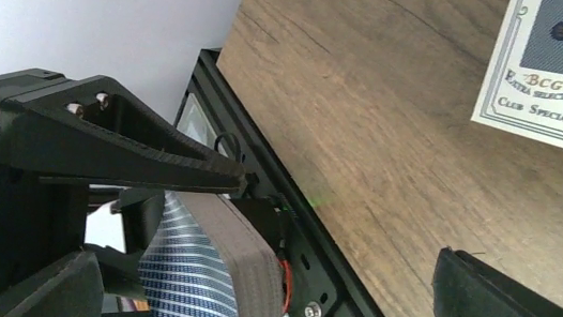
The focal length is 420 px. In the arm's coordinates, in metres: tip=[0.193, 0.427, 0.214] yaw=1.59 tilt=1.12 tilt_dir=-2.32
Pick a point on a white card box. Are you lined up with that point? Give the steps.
White card box: at (542, 92)
Spot straight below the gripper: right of the picture
Error right in the picture ≈ -0.008 m
Error up in the picture ≈ 0.077 m
Picture right, in the arm's axes = (cos(yaw), sin(yaw)) = (cos(1.59), sin(1.59)) = (-0.019, 1.000)
Picture up, in the arm's axes = (-sin(yaw), cos(yaw)) = (-1.000, -0.019)
Move = error right * picture right + error up * picture up = -0.008 * (-0.019, 1.000) + 0.077 * (-1.000, -0.019) = (-0.077, -0.009) m
Target = tip + move = (0.193, 0.427) + (-0.077, -0.009) = (0.116, 0.418) m
Length of the move = sqrt((-0.077)^2 + (-0.009)^2) = 0.078 m
Lined up (within 0.02 m)? 0.078 >= 0.02, so no
